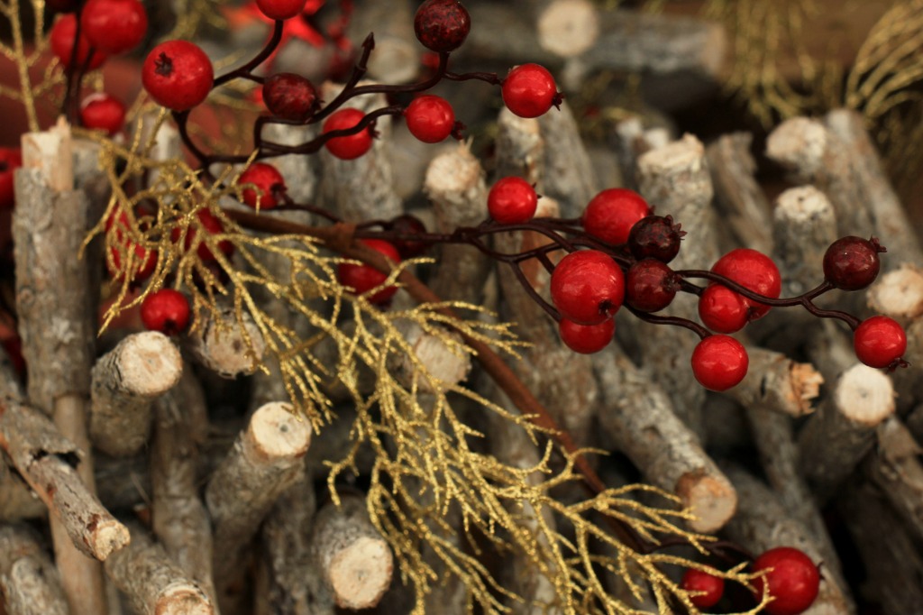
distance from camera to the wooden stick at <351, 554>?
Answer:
The wooden stick at <351, 554> sits about 27.2 cm away.
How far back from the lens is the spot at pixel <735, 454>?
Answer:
The depth is 33.2 cm.
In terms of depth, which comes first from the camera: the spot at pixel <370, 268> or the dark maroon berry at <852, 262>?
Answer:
The dark maroon berry at <852, 262> is closer.
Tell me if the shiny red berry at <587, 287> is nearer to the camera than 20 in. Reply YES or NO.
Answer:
YES
